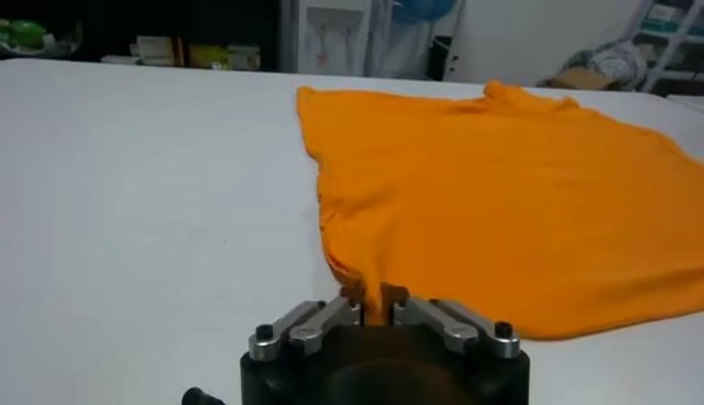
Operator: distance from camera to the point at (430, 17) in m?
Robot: 1.51 meters
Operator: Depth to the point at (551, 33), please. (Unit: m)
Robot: 2.08 meters
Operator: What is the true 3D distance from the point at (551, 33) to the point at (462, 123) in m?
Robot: 2.06 meters
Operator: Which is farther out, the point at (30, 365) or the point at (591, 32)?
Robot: The point at (591, 32)
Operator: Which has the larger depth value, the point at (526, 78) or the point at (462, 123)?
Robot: The point at (526, 78)
